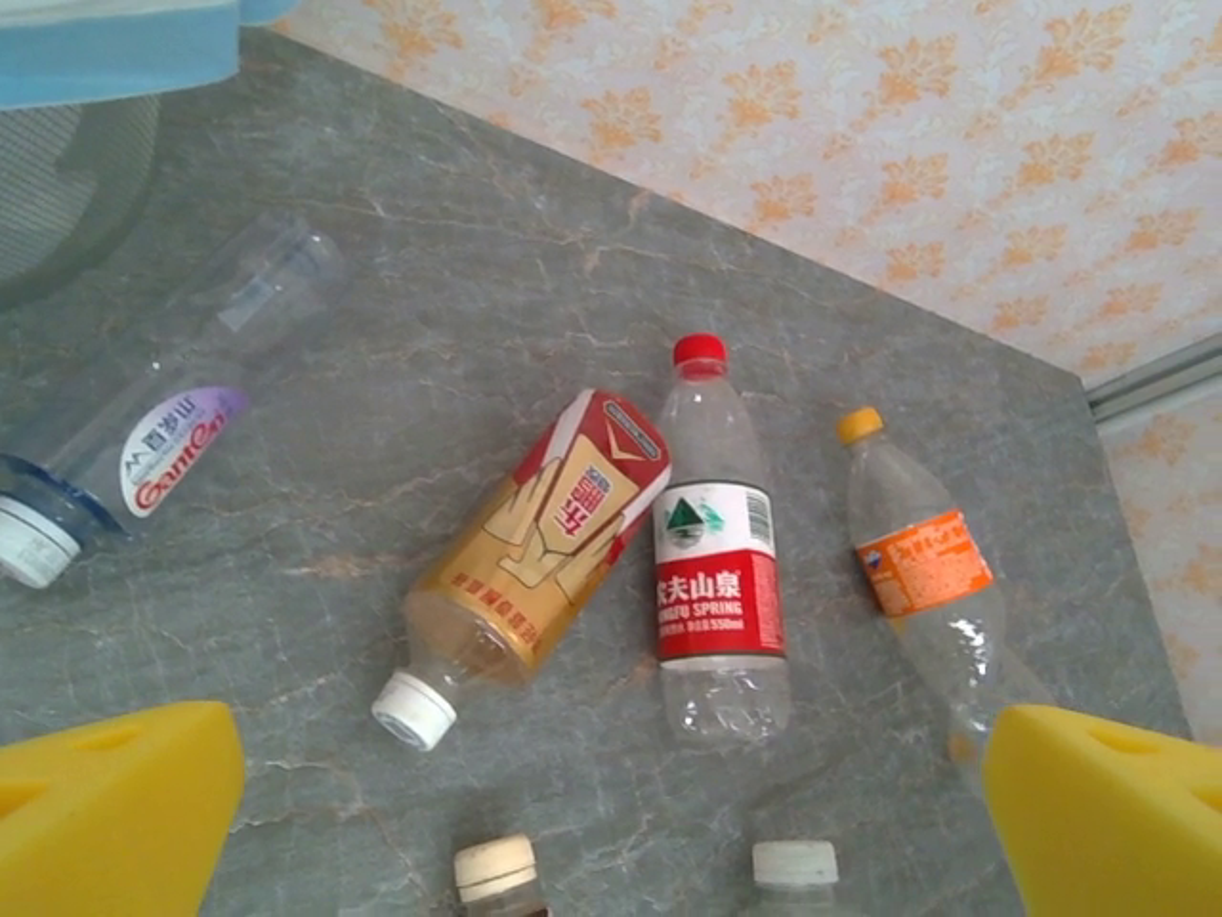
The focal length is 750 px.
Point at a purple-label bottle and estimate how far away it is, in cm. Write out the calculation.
Position in the image: (163, 421)
Opposite edges: (105, 343), (207, 449)
Size in pixels = sqrt((207 - 105)^2 + (449 - 343)^2) = 147 px
True size: about 5.7 cm
Distance from the camera = focal length * true size / size in pixels = 750 * 5.7 / 147 = 29.1 cm
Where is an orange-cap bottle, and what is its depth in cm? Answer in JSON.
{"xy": [927, 574], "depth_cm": 45.1}
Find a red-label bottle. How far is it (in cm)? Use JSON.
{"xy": [716, 554], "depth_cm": 38.0}
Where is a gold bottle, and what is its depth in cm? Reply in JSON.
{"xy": [535, 564], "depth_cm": 31.6}
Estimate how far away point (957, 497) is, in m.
0.59
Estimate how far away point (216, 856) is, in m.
0.09
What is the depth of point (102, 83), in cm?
19.7
